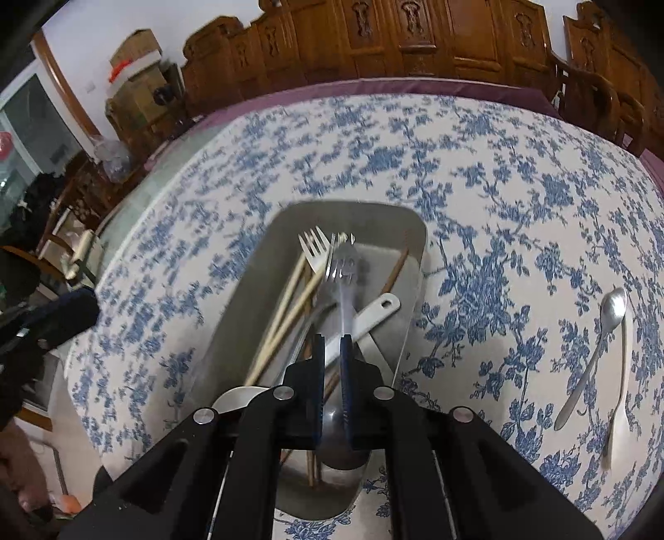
What distance is pixel (474,465) from the camera at?
(A) 9.3cm
(B) 19.6cm
(C) 4.4cm
(D) 41.5cm
-> C
What distance is pixel (159,146) from the camera at?
(A) 121.5cm
(B) 419.6cm
(C) 225.8cm
-> A
What distance is pixel (282,123) from the camera at?
(A) 46.0cm
(B) 100.9cm
(C) 21.0cm
-> A
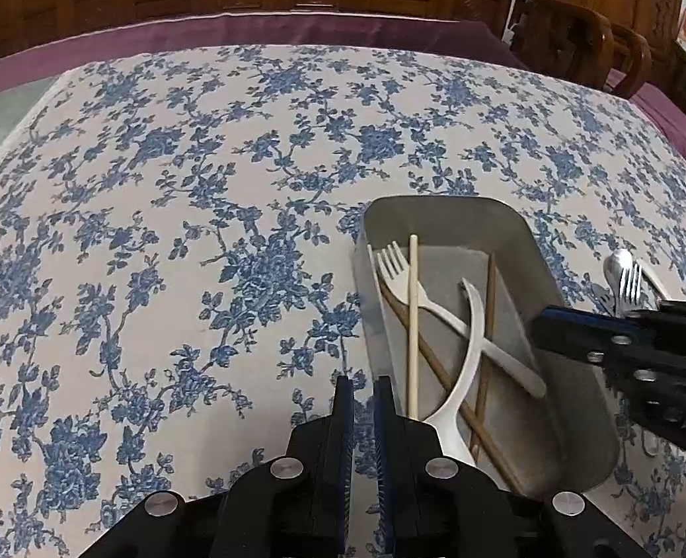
What distance is pixel (143,334) from the camera at?
(A) 24.9cm
(B) 48.8cm
-> A
What distance is pixel (661,76) from the camera at?
(A) 110.1cm
(B) 156.4cm
-> A
What distance is pixel (184,145) from the camera at?
(A) 67.8cm
(B) 223.2cm
(C) 123.0cm
(D) 37.4cm
-> D
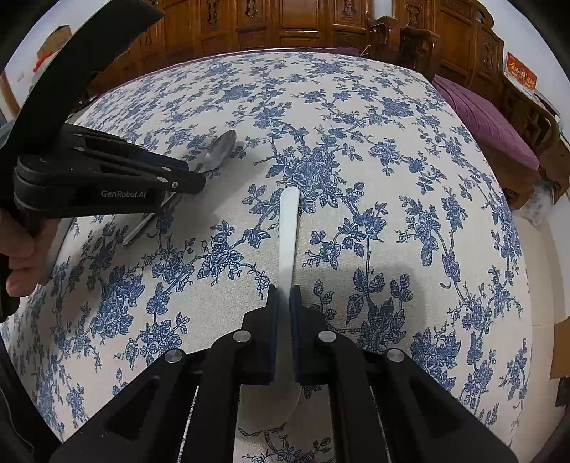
What distance is pixel (276,219) from the camera at?
(A) 8.8cm
(B) 5.0cm
(C) 15.5cm
-> C
What distance is pixel (168,278) from the camera at?
(A) 21.9cm
(B) 13.8cm
(C) 5.5cm
(D) 8.7cm
-> B
What distance is pixel (305,111) from the camera at?
(A) 12.6cm
(B) 22.5cm
(C) 72.1cm
(D) 40.3cm
-> B
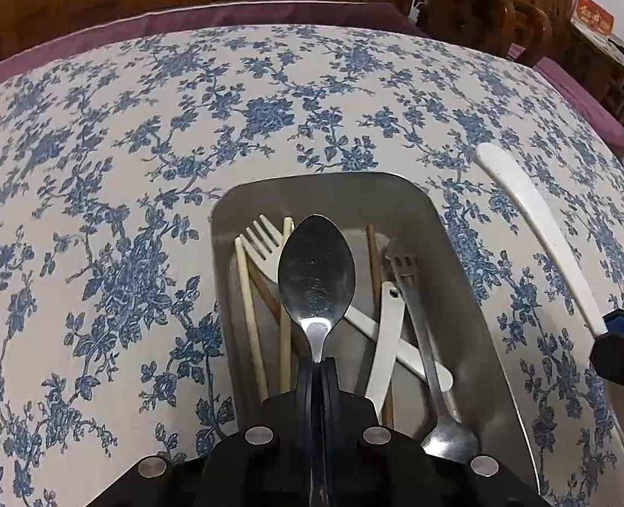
What distance is pixel (267,36) from the camera at?
(A) 42.1cm
(B) 89.1cm
(C) 399.7cm
(D) 188.7cm
-> A
What distance is pixel (289,43) from the camera at?
(A) 115.8cm
(B) 195.2cm
(C) 40.8cm
(D) 68.7cm
-> C
What distance is pixel (178,158) from the camera at?
(A) 5.4cm
(B) 26.1cm
(C) 57.2cm
(D) 11.9cm
-> B
